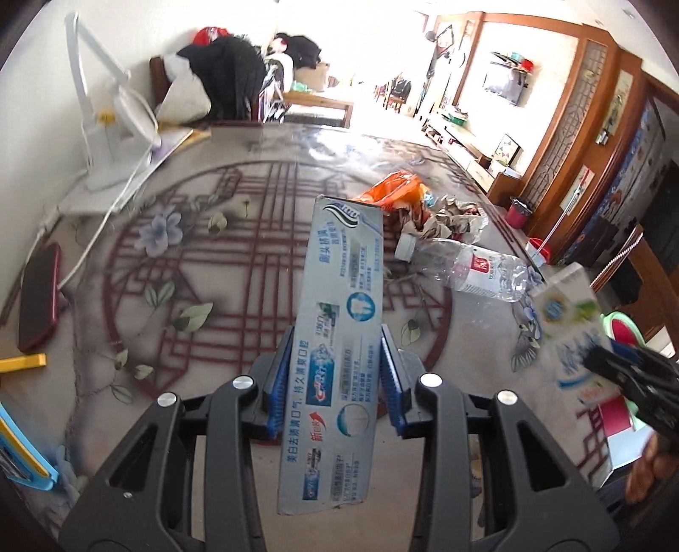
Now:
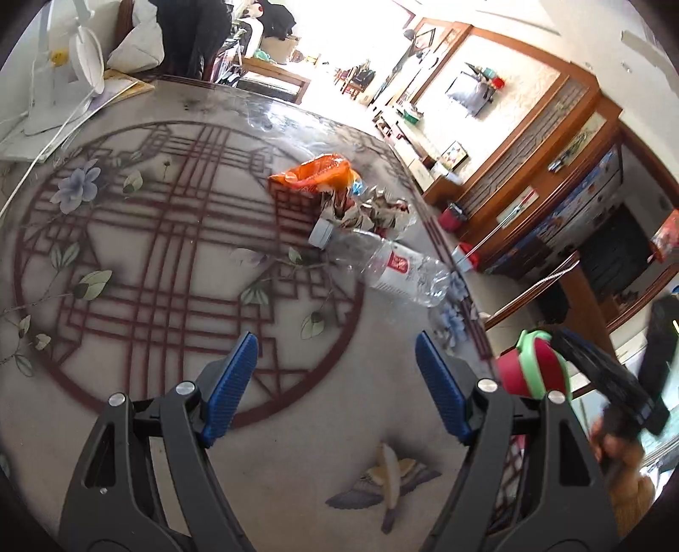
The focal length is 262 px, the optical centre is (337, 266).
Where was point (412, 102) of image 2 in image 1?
[454, 104]
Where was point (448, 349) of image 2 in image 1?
[534, 341]
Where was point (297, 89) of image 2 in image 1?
[343, 114]
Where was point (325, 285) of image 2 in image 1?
[416, 294]
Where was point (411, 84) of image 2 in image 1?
[447, 86]
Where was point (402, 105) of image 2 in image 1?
[445, 109]
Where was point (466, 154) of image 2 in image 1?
[517, 146]
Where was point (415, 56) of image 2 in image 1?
[443, 57]
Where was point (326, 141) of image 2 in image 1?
[389, 160]
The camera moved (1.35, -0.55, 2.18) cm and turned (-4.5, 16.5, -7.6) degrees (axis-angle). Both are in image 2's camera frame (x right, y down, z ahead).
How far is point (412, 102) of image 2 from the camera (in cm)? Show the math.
Match in image 1: (454, 104)
Lens distortion: too large to triangulate
Estimated depth ≈ 338.0 cm
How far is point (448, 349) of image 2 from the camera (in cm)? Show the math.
Match in image 1: (534, 341)
Lens distortion: too large to triangulate
Estimated depth ≈ 31.2 cm
